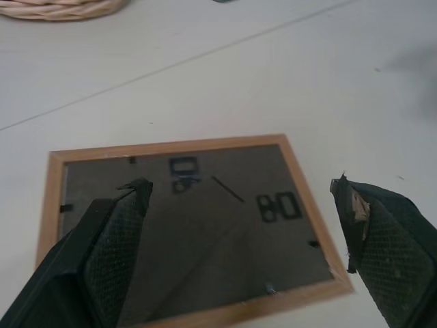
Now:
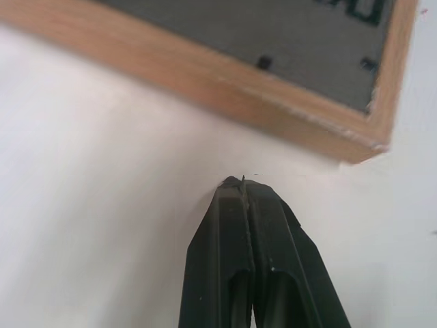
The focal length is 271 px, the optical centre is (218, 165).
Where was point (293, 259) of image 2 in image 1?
on the gripper
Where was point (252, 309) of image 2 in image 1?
out of view
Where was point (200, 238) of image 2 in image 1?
on the gripper
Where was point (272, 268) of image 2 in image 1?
out of view
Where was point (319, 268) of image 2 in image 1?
on the gripper
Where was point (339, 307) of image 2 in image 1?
on the gripper
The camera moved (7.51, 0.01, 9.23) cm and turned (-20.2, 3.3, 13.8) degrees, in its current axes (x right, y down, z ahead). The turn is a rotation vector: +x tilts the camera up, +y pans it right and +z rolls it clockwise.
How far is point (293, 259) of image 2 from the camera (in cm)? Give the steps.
Same point in image 1: it moves with the camera, so can't triangulate
Depth by eye ≈ 6.0 cm
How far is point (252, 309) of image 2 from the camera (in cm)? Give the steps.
Same point in image 1: out of view, so can't triangulate
Depth by eye ≈ 6.5 cm
